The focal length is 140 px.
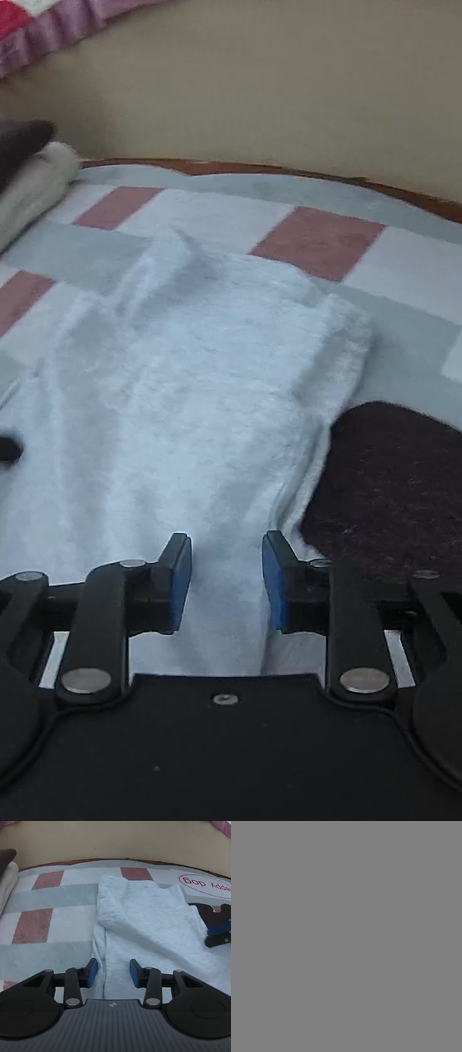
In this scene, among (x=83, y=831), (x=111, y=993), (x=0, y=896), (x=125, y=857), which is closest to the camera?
(x=111, y=993)

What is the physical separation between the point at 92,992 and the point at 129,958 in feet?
0.208

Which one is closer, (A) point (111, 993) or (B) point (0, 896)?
(A) point (111, 993)

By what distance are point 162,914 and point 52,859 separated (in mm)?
289

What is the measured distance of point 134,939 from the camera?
0.191m

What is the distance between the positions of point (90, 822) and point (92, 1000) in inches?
12.52

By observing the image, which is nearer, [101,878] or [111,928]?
[111,928]

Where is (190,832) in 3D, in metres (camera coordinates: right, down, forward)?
(0.196, -0.267, 0.235)

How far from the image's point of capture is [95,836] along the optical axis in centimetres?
24.8

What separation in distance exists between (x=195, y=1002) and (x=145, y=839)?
34.0 centimetres

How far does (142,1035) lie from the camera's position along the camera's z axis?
0.137 ft

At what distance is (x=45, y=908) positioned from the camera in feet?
0.736

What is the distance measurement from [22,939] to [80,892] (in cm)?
14.0

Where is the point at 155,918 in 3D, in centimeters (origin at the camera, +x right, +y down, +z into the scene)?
(6.6, -2.9, 21.6)

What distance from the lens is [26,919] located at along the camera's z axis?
0.208 meters

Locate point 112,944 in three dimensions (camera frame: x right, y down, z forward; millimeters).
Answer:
(-5, 11, 187)

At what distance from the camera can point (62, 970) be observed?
0.556 feet

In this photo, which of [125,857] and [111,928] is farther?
[125,857]

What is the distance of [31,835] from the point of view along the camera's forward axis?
0.204m

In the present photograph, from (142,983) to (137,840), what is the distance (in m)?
0.314

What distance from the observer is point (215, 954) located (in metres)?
0.186

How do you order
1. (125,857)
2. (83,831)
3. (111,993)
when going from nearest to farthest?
(111,993) → (83,831) → (125,857)

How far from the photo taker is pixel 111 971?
16.5 cm
